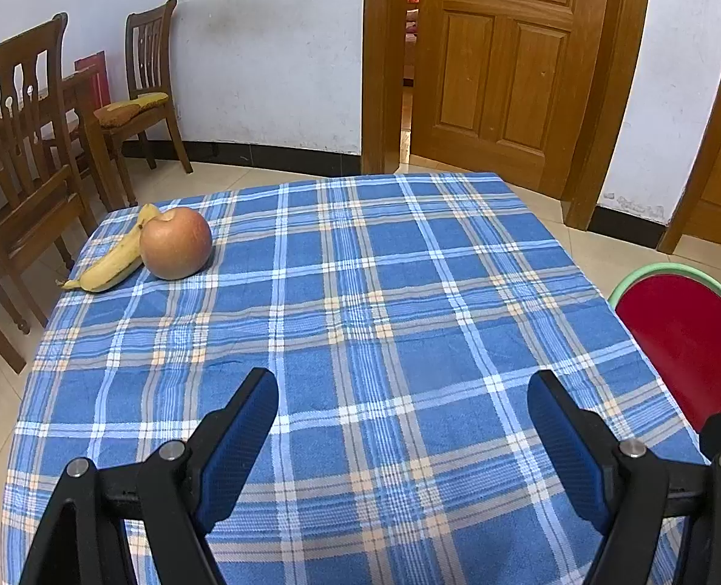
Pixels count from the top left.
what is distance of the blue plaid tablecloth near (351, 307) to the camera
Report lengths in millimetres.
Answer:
309
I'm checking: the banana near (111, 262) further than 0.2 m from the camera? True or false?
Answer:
true
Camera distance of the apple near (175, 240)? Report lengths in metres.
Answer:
0.304
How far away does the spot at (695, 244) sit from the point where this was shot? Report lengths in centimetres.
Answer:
122.9
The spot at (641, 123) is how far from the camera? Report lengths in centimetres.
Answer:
93.6
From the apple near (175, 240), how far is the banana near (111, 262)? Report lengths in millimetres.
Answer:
91
